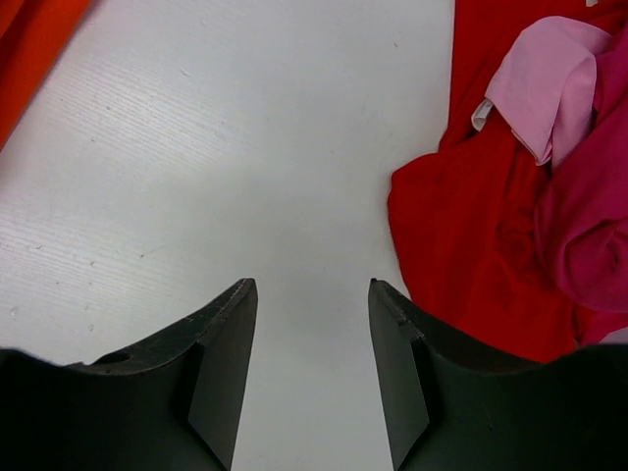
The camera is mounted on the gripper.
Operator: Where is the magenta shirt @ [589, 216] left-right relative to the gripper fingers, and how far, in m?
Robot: Centering the tool tip on the magenta shirt @ [589, 216] calls for a sideways translation of 0.207 m to the right.
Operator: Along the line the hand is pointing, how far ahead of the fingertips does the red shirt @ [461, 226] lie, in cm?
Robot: The forward offset of the red shirt @ [461, 226] from the gripper's fingertips along the approach axis is 12.5 cm.
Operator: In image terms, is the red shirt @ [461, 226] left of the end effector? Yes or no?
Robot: No
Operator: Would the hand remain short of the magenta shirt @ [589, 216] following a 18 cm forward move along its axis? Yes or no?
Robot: No
